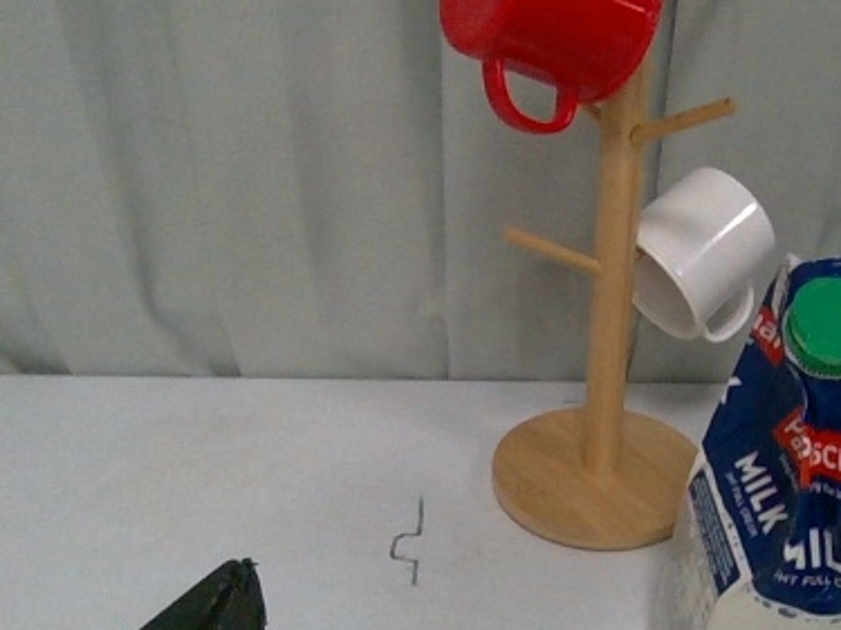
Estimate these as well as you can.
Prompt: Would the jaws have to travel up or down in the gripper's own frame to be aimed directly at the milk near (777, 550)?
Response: Move the gripper down.

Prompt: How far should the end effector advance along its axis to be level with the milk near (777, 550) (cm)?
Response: 16.0 centimetres from the fingertips.

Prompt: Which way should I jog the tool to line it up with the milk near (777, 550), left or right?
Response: Easy: right.

